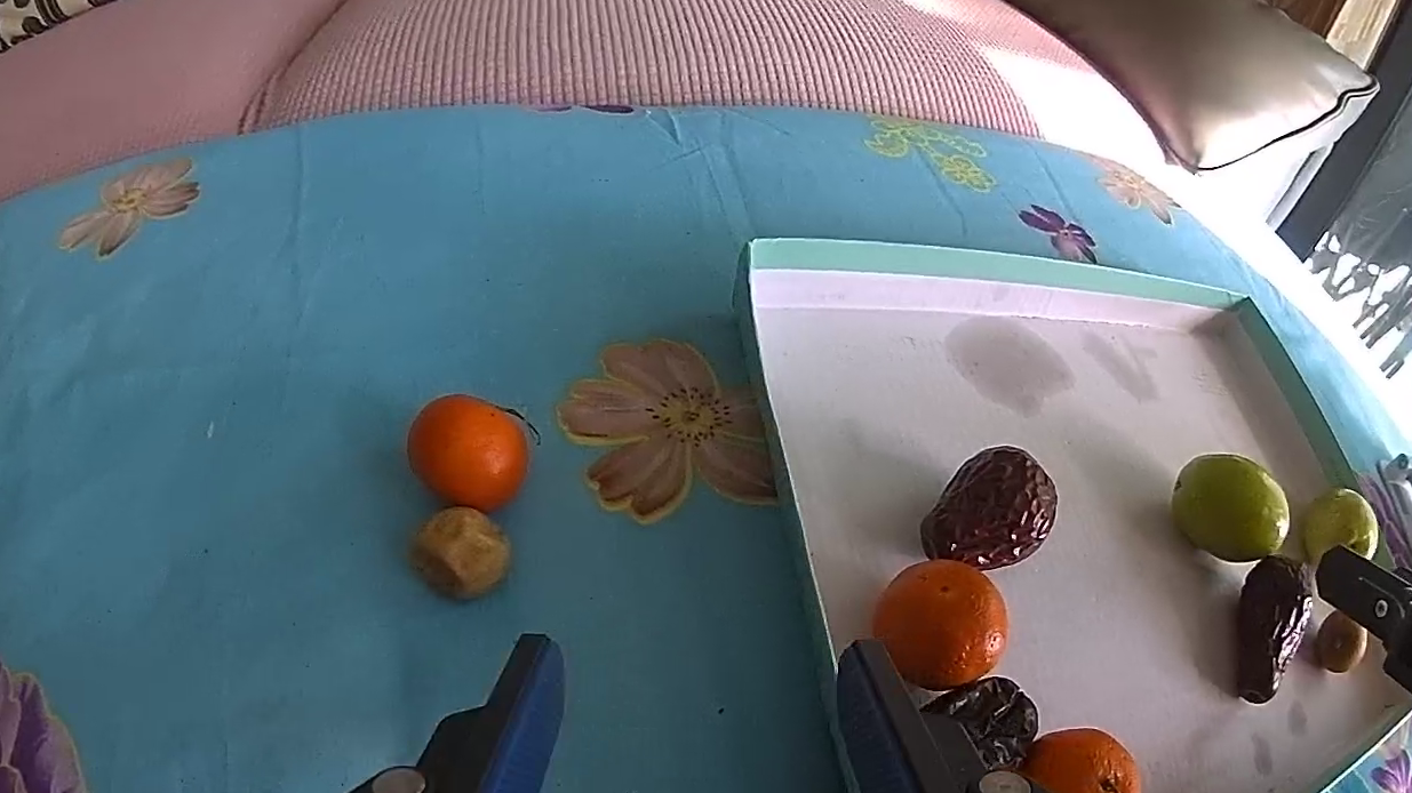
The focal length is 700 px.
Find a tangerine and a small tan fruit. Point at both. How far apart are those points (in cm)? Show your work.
Tangerine: at (939, 618), depth ~ 16.6 cm
Small tan fruit: at (462, 551), depth ~ 17.3 cm
Gap in the image plane ~ 12.2 cm
Depth gap = 17.3 - 16.6 = 0.7 cm
Total distance = sqrt(gap in the image plane**2 + depth gap**2) = sqrt(12.2**2 + 0.7**2) = 12.2 cm
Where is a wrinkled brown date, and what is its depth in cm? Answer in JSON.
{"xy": [1275, 608], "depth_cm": 18.4}
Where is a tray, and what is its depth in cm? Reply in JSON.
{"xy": [894, 360], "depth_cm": 24.9}
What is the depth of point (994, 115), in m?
0.429
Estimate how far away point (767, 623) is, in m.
0.191
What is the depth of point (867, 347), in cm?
25.1
